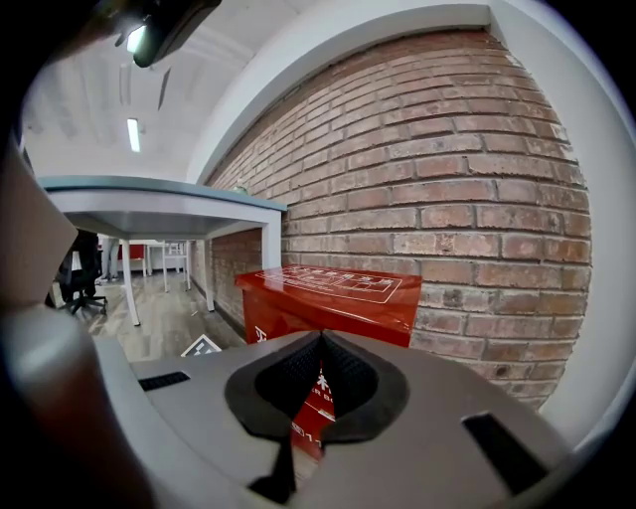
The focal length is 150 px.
* **brick wall visible:** Yes.
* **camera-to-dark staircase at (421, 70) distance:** Not in this picture.
